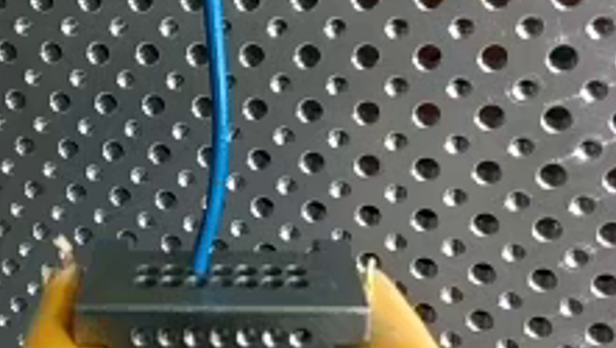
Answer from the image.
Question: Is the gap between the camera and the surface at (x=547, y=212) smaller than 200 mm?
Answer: No

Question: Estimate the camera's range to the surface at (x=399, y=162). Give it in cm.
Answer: 30.1 cm

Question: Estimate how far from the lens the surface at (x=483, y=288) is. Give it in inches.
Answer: 12.4 in

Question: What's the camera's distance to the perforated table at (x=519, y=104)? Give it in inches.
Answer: 11.1 in

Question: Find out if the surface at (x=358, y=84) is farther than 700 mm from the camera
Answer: No

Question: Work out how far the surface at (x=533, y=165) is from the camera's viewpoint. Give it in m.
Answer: 0.291 m

